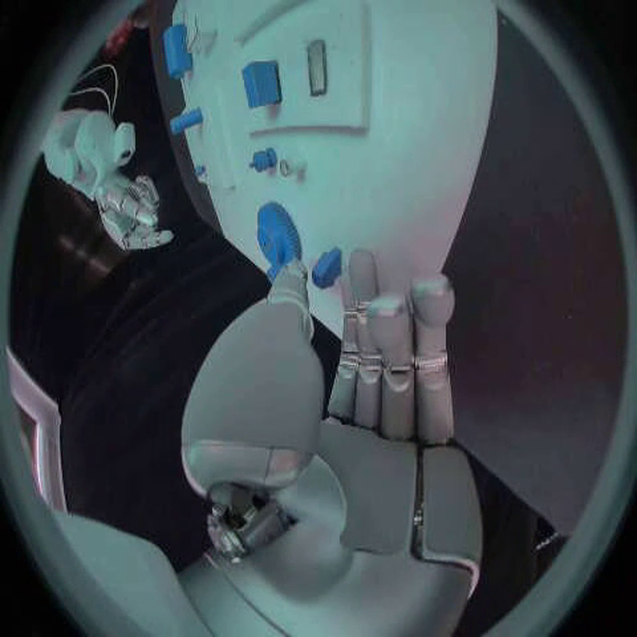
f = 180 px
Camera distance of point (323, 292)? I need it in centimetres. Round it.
18cm
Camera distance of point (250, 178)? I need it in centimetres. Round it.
16cm
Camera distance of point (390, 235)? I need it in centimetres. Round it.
10cm
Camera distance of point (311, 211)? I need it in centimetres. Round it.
13cm
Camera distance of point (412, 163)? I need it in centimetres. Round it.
7cm
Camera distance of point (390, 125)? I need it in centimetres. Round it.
6cm
